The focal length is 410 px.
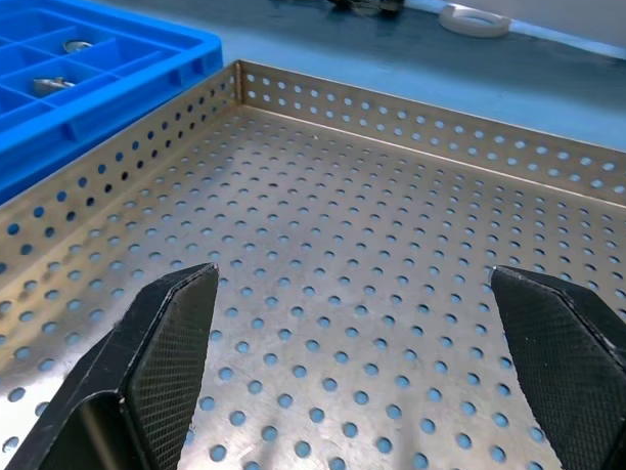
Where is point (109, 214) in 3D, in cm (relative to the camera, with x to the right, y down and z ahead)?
(-12.7, -1.3, 24.8)

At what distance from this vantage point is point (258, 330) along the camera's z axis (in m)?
0.195

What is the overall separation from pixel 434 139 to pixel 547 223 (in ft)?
0.342

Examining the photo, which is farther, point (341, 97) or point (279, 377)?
point (341, 97)

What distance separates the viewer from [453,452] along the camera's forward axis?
16.0 centimetres

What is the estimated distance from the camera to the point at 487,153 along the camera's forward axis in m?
0.307

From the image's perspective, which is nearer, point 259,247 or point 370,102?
point 259,247

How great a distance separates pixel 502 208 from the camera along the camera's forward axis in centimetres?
27.2

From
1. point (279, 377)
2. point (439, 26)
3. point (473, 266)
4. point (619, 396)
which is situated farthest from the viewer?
point (439, 26)

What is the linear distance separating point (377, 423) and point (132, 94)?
9.34 inches

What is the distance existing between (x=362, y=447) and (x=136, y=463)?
12.0 centimetres

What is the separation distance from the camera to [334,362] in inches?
7.28

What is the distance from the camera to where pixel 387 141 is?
0.326 meters

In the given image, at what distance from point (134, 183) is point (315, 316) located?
0.518ft

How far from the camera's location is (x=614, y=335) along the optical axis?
0.066m

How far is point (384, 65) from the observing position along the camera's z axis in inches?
17.62

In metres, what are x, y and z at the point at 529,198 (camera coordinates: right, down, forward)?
(0.151, -0.026, 0.282)

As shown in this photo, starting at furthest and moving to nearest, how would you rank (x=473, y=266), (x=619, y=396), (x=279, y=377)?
(x=473, y=266)
(x=279, y=377)
(x=619, y=396)

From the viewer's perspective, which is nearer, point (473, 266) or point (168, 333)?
point (168, 333)

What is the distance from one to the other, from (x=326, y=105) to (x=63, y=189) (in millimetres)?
205

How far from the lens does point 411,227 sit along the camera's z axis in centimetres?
25.1

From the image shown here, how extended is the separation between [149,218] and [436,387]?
18.8 centimetres

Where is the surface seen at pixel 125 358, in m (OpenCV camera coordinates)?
(-0.029, 0.019, 0.060)
